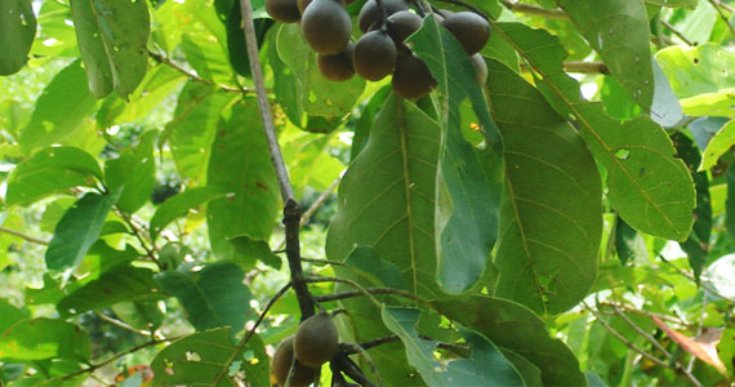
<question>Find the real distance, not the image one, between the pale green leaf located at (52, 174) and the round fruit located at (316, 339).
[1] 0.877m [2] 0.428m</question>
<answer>2</answer>
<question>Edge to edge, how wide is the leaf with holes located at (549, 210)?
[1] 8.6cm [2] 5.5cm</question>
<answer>2</answer>
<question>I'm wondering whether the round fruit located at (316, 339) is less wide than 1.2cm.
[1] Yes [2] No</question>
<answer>2</answer>
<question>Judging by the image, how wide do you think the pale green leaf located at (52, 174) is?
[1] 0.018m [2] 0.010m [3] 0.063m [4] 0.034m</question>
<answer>4</answer>
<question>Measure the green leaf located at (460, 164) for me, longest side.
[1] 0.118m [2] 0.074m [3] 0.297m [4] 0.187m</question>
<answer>1</answer>
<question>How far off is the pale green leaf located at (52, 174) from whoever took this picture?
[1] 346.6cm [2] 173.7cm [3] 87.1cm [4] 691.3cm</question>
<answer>3</answer>
